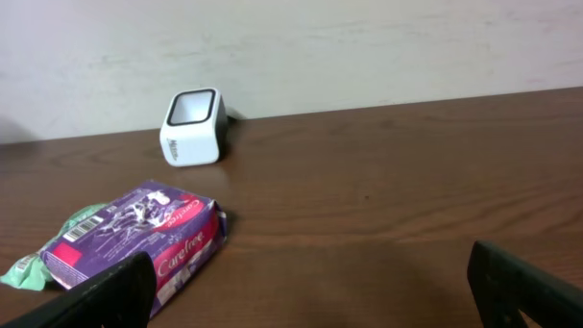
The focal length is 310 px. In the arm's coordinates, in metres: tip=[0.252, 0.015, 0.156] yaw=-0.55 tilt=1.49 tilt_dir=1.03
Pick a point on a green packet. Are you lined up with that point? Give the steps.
Green packet: pixel (26, 276)
Going straight down, the gripper lands: below the picture
Error right in the picture ≈ -0.295 m
Error up in the picture ≈ 0.143 m
Picture right, in the arm's axes = (cos(yaw), sin(yaw)) = (cos(-0.55), sin(-0.55)) = (0.853, -0.523)
Picture up, in the arm's axes = (-sin(yaw), cos(yaw)) = (0.523, 0.853)
Move = error right · picture right + error up · picture up = -0.295 · (0.853, -0.523) + 0.143 · (0.523, 0.853) = (-0.177, 0.276) m
Target = tip + move = (0.252, 0.015) + (-0.177, 0.276) = (0.075, 0.291) m
Distance to move = √((-0.177)² + 0.276²) = 0.328 m
Lined up (within 0.02 m)? 0.328 ≥ 0.02, so no
